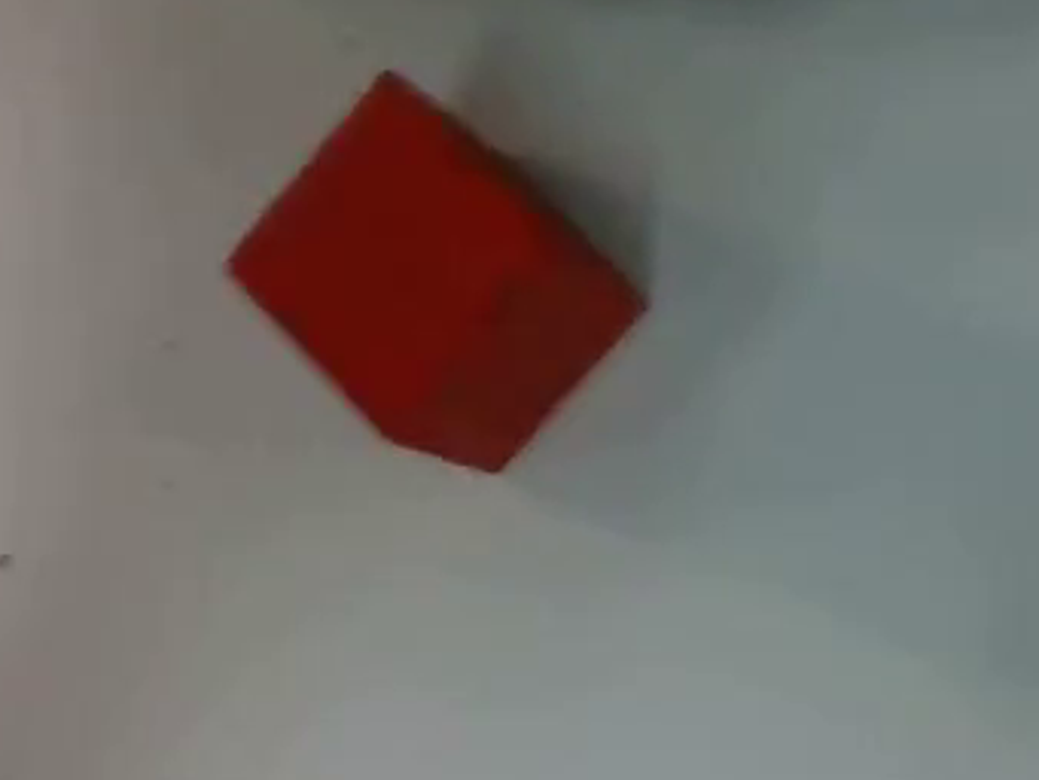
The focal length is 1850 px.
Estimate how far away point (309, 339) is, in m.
0.346
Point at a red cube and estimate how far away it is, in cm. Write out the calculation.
Location: (434, 287)
Edges: (308, 167), (554, 403)
Span in pixels = √((554 − 308)² + (403 − 167)²) = 341 px
Real span ≈ 6.4 cm
Distance from the camera = focal length × real span ÷ span in pixels = 1850 × 6.4 ÷ 341 = 34.7 cm
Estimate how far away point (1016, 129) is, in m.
0.361
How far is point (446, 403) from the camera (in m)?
0.340
